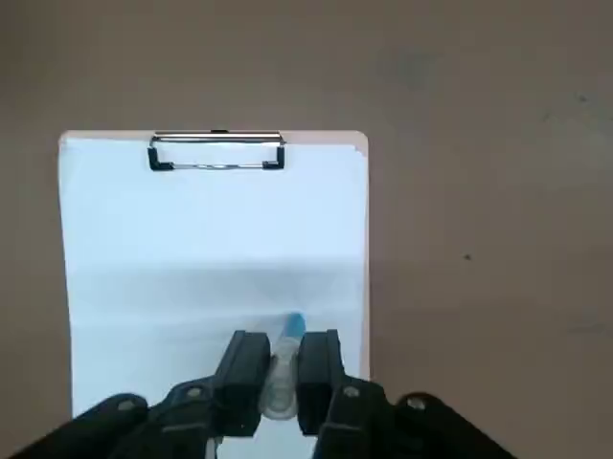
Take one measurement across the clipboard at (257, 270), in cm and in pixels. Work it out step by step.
Actual size ≈ 22.0 cm
Opposite edges: (66, 272), (367, 270)
Size in pixels = √((367 - 66)² + (272 - 270)²) = 301 px
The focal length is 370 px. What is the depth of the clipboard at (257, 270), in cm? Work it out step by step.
Depth = focal length · actual size / size in pixels = 370 · 22.0 / 301 = 27.0 cm
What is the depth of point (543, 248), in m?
0.307
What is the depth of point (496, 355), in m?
0.308
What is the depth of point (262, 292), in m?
0.279
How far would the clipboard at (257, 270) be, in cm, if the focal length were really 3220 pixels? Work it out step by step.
Depth = focal length · actual size / size in pixels = 3220 · 22.0 / 301 = 235.3 cm
